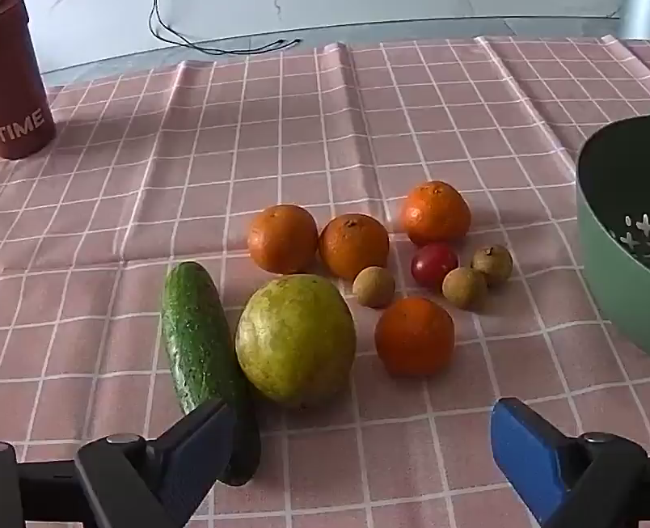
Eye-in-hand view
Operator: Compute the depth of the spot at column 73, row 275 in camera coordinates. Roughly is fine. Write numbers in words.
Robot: Forty centimetres
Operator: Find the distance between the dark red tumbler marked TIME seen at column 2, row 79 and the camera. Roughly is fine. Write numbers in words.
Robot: Forty-nine centimetres
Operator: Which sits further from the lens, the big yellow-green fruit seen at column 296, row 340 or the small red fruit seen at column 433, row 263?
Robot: The small red fruit
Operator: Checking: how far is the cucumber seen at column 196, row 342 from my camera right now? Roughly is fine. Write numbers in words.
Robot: Thirty-one centimetres
